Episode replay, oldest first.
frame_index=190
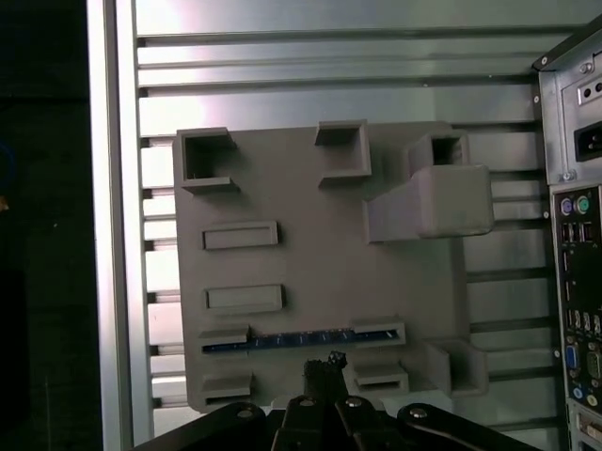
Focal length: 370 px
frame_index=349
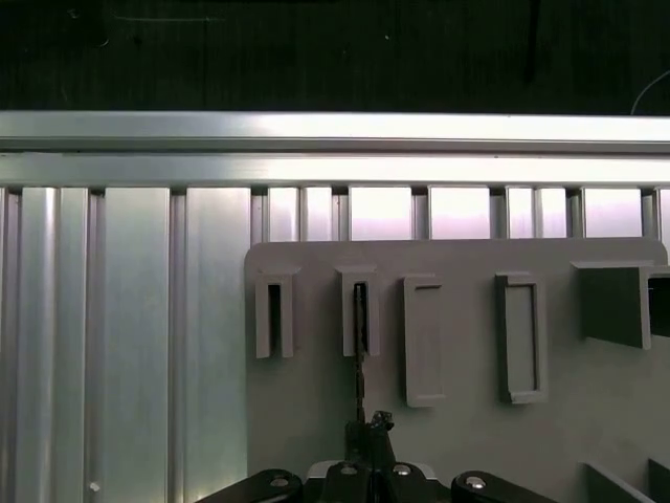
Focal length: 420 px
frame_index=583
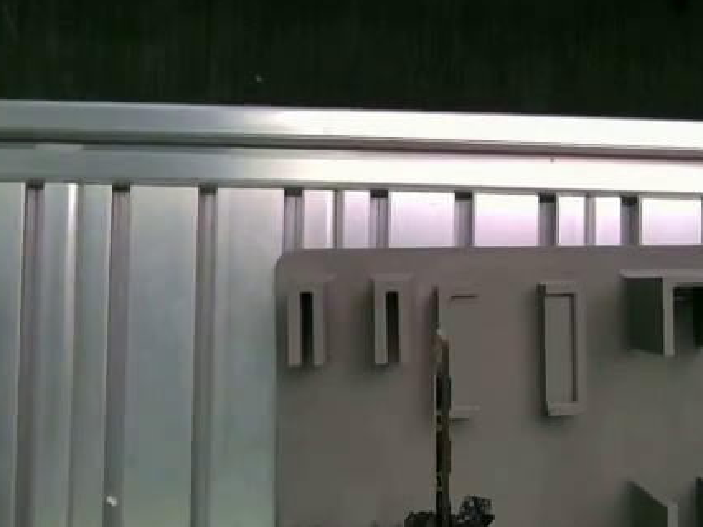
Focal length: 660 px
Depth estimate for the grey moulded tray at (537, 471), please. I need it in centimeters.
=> 29.1 centimeters
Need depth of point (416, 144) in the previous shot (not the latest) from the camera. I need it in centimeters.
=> 20.4 centimeters
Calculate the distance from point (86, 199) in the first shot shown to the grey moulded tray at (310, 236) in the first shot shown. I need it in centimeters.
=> 99.0 centimeters
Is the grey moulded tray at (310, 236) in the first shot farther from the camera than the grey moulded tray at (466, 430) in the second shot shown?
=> Yes
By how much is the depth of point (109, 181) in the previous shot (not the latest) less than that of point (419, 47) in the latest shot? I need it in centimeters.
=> 89.8 centimeters
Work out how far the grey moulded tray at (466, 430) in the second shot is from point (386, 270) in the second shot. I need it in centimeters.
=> 8.5 centimeters
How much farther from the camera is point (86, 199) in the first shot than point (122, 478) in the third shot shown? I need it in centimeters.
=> 74.6 centimeters
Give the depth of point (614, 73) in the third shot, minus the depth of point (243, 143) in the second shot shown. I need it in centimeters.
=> 88.6 centimeters
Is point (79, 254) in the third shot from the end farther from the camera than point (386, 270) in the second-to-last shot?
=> Yes
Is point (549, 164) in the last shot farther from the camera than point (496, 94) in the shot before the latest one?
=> No
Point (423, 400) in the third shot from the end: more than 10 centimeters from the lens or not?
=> Yes
